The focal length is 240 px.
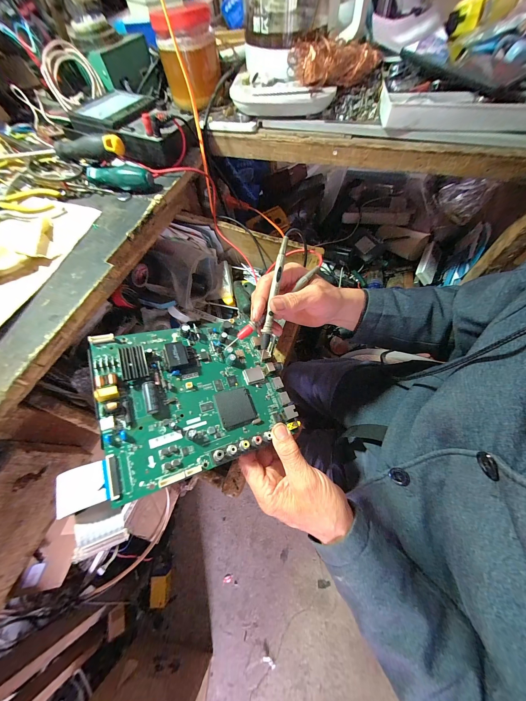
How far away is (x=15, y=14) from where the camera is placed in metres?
0.353

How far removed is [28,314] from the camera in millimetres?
273

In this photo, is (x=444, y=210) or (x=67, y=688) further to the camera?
(x=67, y=688)

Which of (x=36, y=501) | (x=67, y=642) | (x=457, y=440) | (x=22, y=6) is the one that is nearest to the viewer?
(x=457, y=440)

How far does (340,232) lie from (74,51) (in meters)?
0.664

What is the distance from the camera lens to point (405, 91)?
13.67 inches

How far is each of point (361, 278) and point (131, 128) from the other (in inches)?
24.00

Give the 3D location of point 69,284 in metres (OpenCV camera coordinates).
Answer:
(-0.230, -0.078, 0.287)

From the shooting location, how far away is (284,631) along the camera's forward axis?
2.375 ft

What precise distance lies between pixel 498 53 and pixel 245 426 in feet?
2.139

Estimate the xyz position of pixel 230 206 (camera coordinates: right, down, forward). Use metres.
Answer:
(-0.074, -0.324, 0.546)

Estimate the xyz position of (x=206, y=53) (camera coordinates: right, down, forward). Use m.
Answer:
(-0.090, -0.478, 0.389)

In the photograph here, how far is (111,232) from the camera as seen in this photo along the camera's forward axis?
32.5cm

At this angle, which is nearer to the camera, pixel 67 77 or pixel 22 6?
pixel 22 6

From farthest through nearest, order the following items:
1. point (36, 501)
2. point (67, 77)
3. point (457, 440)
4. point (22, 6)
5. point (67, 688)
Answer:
point (67, 688) → point (67, 77) → point (22, 6) → point (36, 501) → point (457, 440)

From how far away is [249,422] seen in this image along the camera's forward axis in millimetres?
278

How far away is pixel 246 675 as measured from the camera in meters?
0.695

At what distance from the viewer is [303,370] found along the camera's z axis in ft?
1.857

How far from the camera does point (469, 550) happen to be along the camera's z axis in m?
0.193

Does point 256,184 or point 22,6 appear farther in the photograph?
point 256,184

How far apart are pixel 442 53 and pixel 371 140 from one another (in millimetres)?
186

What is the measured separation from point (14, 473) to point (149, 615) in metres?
0.824

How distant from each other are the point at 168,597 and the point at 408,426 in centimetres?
97.0
